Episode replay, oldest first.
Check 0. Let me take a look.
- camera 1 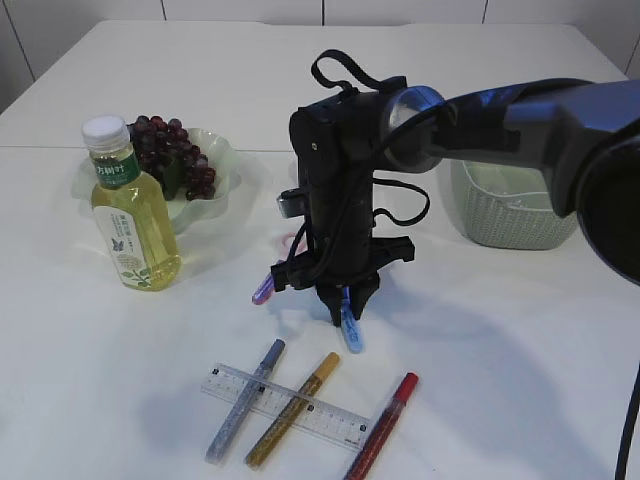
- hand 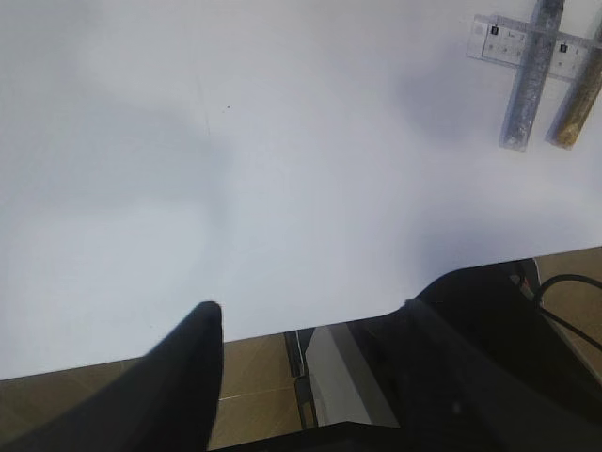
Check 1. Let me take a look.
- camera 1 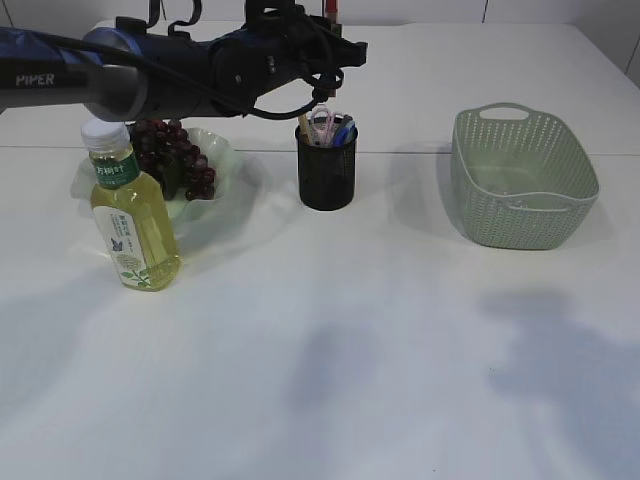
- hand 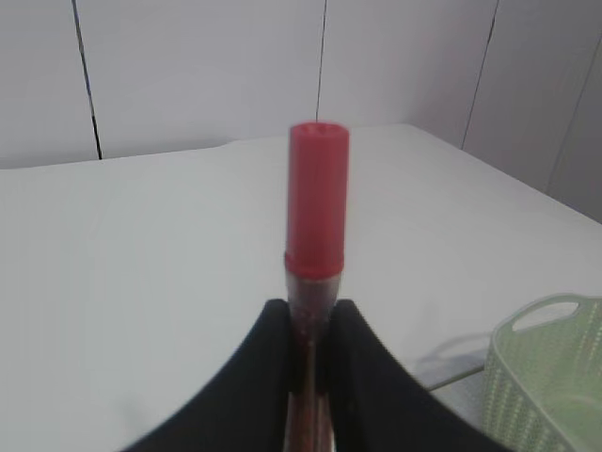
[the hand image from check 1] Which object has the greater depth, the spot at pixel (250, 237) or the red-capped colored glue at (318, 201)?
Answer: the spot at pixel (250, 237)
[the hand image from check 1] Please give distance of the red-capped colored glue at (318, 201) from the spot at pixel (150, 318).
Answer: approximately 39.5cm
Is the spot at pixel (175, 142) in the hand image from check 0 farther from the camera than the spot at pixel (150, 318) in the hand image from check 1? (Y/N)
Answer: N
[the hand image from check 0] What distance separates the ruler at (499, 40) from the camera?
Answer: approximately 32.5cm
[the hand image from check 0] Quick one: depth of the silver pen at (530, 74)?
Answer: approximately 32.3cm
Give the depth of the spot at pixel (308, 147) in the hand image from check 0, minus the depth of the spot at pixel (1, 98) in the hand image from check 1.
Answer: -35.1cm
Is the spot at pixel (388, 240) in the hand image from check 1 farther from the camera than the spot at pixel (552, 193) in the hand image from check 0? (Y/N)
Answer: Y
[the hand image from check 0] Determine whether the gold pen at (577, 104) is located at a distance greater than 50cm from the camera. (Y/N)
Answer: N
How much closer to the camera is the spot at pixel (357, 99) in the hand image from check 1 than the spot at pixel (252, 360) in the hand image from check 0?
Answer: 19.2cm
